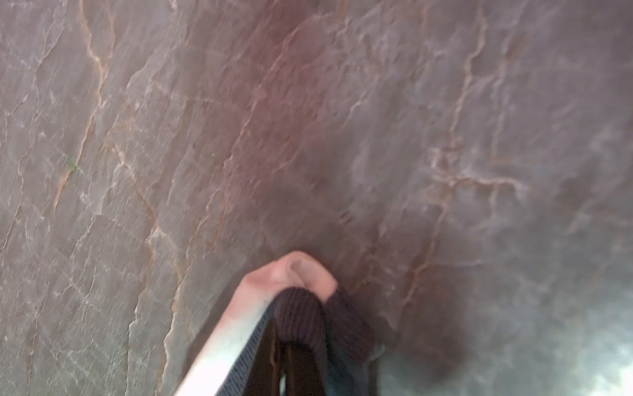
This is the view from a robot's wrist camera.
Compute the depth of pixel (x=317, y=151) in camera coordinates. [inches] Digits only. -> 4
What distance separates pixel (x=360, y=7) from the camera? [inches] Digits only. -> 3
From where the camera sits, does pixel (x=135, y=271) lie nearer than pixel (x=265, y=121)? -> No
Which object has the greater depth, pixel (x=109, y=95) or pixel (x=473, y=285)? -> pixel (x=109, y=95)
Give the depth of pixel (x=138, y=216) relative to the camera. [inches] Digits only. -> 5
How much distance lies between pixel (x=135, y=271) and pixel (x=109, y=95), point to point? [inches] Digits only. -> 3
